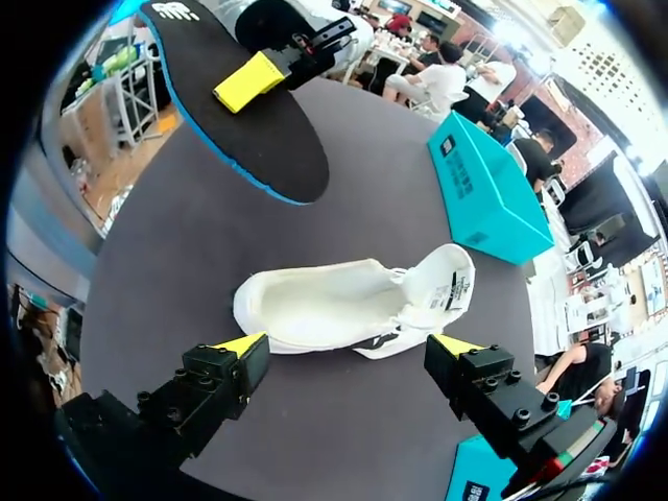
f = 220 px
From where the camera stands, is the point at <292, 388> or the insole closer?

the insole

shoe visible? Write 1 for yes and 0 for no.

1

